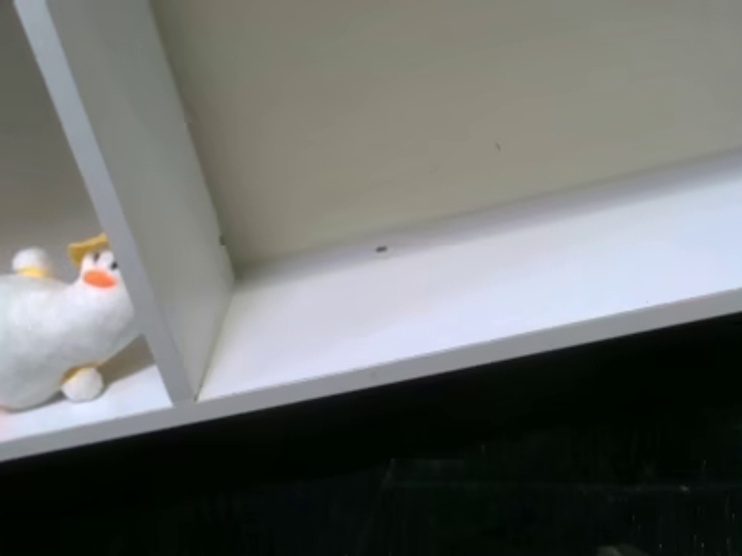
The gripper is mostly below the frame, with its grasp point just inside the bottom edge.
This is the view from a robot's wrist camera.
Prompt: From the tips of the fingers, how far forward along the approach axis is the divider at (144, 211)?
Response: 23.1 cm.

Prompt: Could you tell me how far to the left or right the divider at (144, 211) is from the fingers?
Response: Left 8.3 cm.

